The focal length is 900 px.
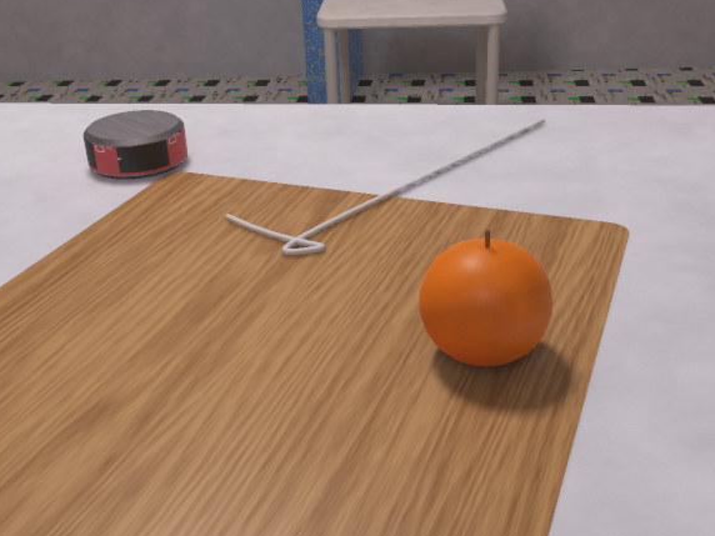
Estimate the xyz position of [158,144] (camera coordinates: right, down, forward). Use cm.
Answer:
(-16.4, -10.2, 73.8)

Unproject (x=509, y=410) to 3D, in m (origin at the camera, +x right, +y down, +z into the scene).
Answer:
(0.076, 0.071, 0.451)

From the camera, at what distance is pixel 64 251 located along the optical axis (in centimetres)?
62.8

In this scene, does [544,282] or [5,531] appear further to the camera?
[544,282]

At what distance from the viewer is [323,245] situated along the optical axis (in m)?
0.612

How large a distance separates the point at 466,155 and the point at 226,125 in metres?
0.246

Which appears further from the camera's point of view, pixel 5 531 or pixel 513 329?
pixel 513 329

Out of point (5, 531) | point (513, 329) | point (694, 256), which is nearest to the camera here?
point (5, 531)

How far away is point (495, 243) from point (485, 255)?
0.051 feet

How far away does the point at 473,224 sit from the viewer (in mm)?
644

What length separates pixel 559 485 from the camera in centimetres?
40.2

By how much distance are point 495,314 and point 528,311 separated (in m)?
0.018

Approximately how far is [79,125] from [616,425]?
631 millimetres

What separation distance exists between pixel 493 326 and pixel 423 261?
15.3 centimetres

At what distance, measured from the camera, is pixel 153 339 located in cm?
52.2

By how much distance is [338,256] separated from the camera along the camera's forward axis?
23.89 inches

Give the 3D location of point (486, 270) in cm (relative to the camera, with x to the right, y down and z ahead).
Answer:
(6.5, 0.1, 45.3)

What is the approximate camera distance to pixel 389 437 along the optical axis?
0.435m

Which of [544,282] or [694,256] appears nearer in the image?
[544,282]

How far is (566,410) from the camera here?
450 mm

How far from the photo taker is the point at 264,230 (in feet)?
2.090

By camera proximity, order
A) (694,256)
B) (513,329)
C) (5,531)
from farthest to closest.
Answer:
(694,256)
(513,329)
(5,531)

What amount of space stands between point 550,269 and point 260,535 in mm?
283
